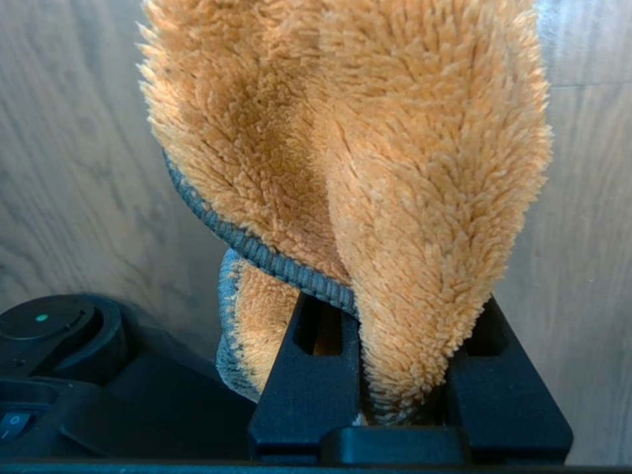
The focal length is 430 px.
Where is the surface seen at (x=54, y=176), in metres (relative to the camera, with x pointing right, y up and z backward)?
(-0.272, 0.063, -0.463)

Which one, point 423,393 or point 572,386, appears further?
point 572,386

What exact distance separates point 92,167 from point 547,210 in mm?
471

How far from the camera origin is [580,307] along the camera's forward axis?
1.511ft

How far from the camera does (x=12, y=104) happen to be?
17.12 inches

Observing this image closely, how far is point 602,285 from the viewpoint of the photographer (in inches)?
17.56

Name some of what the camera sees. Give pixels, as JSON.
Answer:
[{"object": "orange-tan cloth", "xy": [390, 164]}]

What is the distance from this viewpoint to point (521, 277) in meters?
0.452

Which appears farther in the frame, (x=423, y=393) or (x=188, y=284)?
(x=188, y=284)

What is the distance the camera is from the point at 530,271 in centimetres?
44.7

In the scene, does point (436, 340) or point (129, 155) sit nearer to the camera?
point (436, 340)

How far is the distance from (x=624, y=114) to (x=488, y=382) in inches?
16.50

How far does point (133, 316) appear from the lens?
528 millimetres

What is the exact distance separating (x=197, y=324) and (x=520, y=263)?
382mm

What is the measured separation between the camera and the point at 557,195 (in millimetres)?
409

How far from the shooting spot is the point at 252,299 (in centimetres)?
11.1

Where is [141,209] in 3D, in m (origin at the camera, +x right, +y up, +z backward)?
(-0.185, 0.030, -0.468)

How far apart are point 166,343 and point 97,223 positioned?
0.169 m
